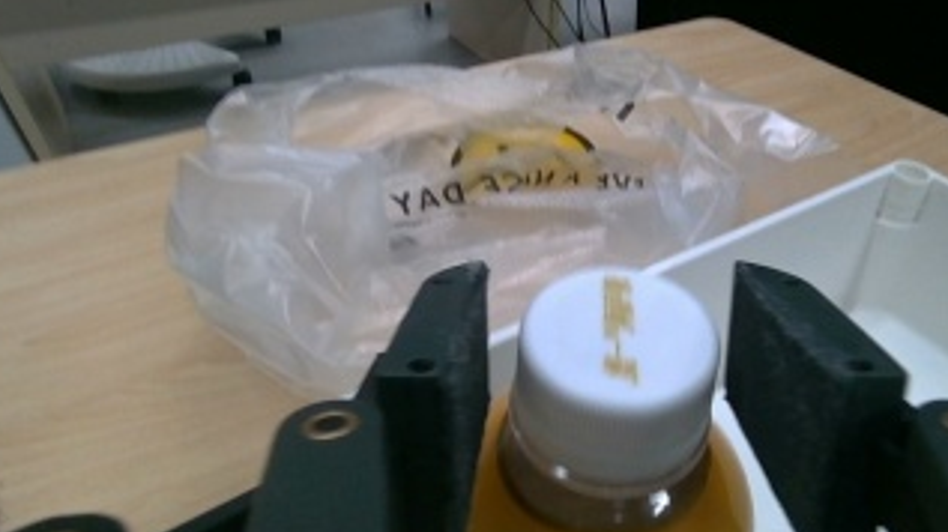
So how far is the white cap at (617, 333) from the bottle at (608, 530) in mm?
25 mm
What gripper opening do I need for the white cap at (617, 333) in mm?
23 mm
